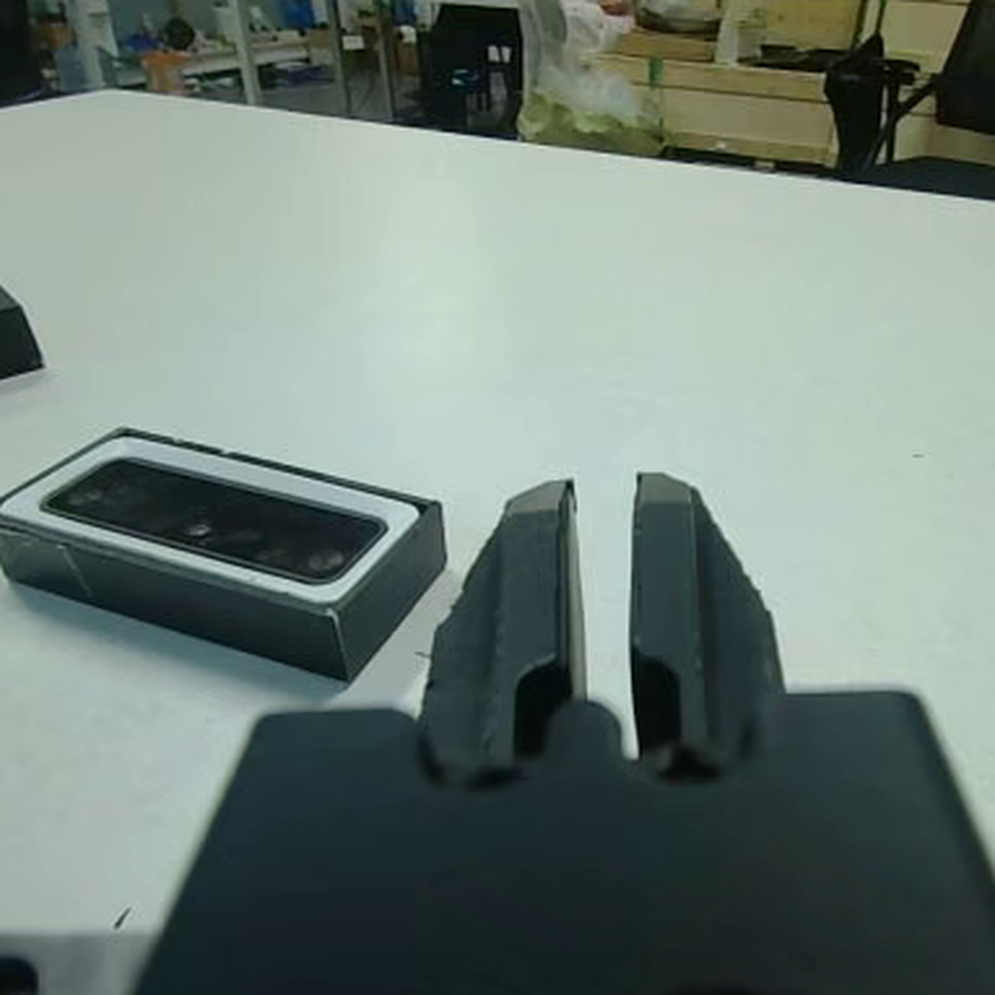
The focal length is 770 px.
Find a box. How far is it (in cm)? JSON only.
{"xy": [224, 596], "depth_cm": 17.8}
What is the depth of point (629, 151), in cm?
240.3
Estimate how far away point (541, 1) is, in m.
2.259
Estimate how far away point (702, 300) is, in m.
0.391
